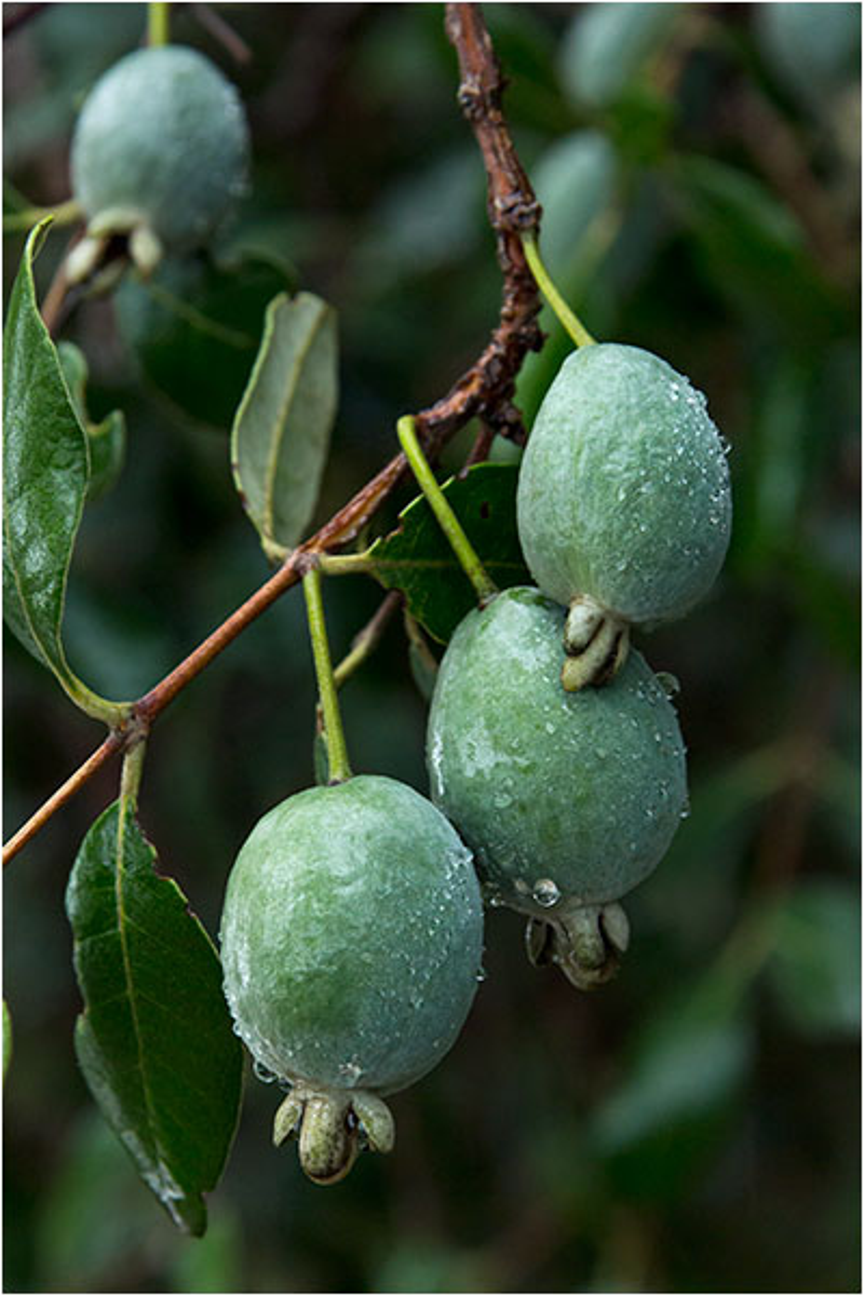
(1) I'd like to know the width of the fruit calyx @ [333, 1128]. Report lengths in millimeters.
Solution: 18 mm.
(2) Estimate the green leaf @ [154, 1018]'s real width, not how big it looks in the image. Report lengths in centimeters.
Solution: 2.5 cm.
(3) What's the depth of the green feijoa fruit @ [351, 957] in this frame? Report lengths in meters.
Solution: 0.341 m.
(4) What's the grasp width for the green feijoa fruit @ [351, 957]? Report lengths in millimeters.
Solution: 36 mm.
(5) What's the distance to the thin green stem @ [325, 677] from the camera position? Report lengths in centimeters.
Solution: 37.1 cm.
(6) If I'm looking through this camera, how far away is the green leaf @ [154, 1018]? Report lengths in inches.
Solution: 15.4 in.
